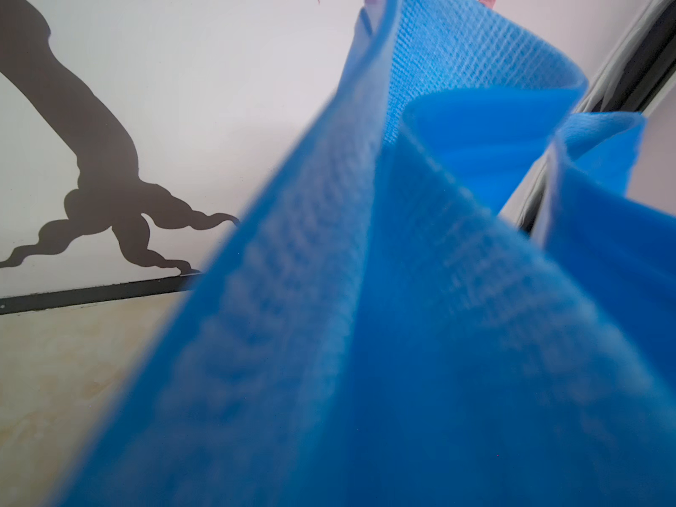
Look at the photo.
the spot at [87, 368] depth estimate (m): 0.282
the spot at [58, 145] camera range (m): 0.272
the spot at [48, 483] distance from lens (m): 0.225
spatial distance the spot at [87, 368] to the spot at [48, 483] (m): 0.085
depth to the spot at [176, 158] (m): 0.305
